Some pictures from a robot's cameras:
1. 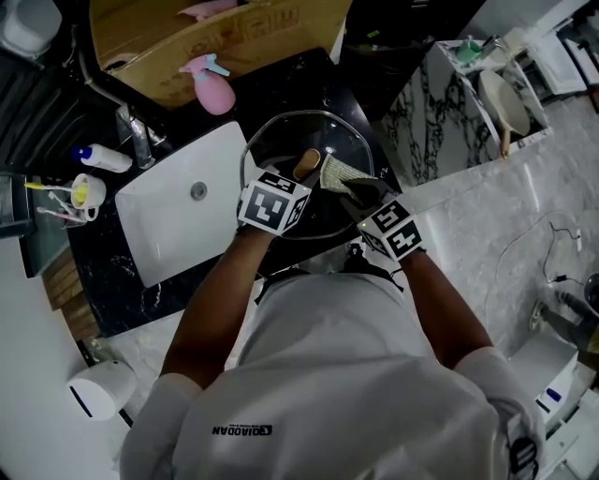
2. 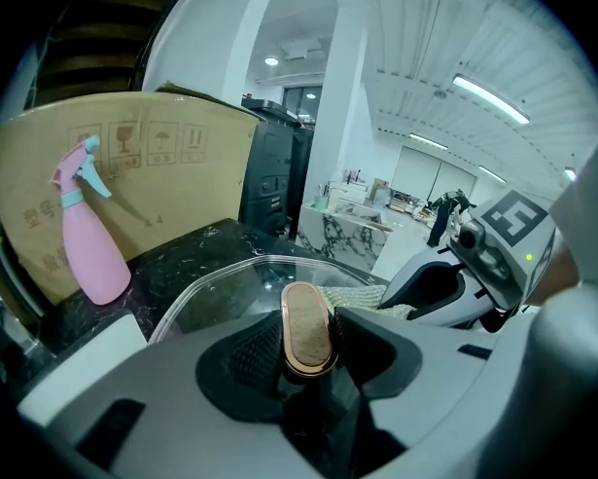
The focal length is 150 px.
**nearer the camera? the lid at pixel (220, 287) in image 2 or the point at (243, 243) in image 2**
lid at pixel (220, 287) in image 2

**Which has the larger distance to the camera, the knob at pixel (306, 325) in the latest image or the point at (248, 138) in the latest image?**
point at (248, 138) in the latest image

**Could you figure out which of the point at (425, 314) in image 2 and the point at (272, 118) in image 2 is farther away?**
point at (272, 118) in image 2

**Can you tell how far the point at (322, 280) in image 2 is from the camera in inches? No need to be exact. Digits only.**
9

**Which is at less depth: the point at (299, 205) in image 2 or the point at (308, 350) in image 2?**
point at (308, 350) in image 2

